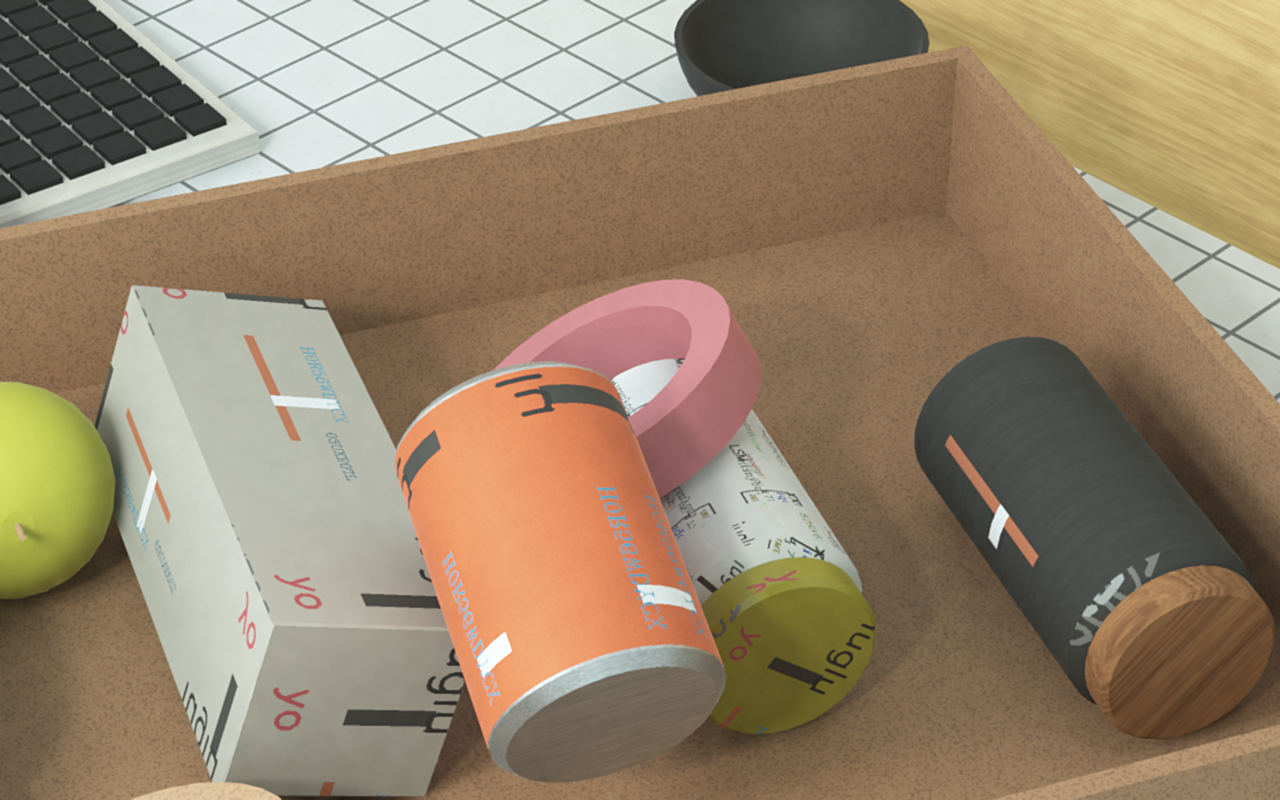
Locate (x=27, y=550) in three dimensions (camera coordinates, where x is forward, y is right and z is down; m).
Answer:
(1.066, -0.205, 0.050)

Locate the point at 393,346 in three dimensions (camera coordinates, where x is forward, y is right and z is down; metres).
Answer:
(1.223, -0.095, -0.021)

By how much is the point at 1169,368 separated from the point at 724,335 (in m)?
0.18

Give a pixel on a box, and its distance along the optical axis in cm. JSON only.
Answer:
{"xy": [276, 546], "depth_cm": 99.6}

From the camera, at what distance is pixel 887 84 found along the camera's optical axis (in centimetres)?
125.2

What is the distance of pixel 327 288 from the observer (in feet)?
3.98

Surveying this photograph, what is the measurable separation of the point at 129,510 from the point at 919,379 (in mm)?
307

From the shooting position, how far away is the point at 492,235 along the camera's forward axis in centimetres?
122.7

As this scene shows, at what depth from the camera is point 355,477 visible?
3.423 ft

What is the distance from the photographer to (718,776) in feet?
3.39

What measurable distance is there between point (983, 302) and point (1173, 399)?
0.13 meters

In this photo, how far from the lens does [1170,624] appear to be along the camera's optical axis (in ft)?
3.31

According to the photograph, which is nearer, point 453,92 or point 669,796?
point 669,796

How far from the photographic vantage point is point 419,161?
47.08 inches

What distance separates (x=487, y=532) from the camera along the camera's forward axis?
94.2 centimetres

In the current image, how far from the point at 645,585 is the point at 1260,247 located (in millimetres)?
639

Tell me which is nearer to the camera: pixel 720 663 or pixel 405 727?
pixel 720 663

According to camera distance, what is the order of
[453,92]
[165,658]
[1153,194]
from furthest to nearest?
[1153,194]
[453,92]
[165,658]
